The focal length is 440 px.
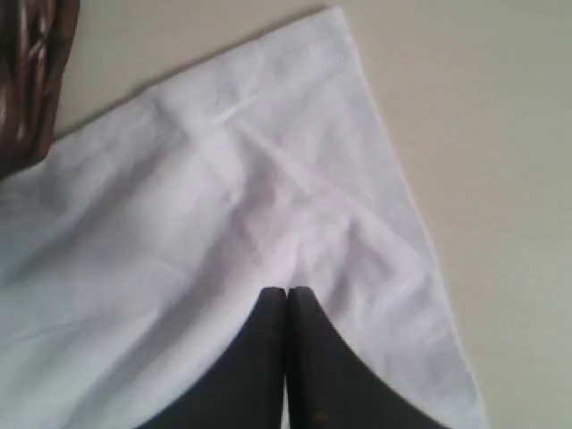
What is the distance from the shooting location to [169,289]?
169mm

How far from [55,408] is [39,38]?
0.449ft

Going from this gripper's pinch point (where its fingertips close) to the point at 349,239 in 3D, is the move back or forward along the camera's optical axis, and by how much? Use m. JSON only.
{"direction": "forward", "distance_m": 0.047}

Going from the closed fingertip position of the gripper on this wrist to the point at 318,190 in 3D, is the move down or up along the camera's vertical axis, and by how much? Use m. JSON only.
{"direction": "up", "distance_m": 0.036}

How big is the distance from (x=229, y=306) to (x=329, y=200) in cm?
5.6

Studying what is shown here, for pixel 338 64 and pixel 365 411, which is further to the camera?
pixel 338 64

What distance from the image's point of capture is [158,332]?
0.557 ft

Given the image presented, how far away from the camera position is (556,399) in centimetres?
16.5

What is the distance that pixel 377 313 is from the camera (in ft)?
0.548

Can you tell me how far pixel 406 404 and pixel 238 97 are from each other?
0.127 metres

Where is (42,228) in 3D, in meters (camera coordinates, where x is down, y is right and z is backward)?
(0.012, -0.093, -0.171)

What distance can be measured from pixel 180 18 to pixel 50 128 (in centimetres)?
6.4

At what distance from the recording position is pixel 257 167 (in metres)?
0.168

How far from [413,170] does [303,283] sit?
0.060 m

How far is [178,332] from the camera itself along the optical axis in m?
0.170

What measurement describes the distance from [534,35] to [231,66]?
11.4 centimetres

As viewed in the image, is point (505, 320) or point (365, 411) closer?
point (365, 411)

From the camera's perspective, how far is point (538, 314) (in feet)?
0.542

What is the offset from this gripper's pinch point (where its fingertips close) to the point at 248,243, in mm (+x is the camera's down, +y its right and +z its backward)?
(-16, -15, -48)

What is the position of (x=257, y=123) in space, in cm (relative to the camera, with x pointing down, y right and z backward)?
(-2.8, -1.0, -16.8)

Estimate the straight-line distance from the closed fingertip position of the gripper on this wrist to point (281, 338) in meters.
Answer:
0.030

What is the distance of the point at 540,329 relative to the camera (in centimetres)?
16.5

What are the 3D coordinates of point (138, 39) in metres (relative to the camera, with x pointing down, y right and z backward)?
(-0.060, -0.055, -0.168)

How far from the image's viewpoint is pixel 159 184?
169 mm
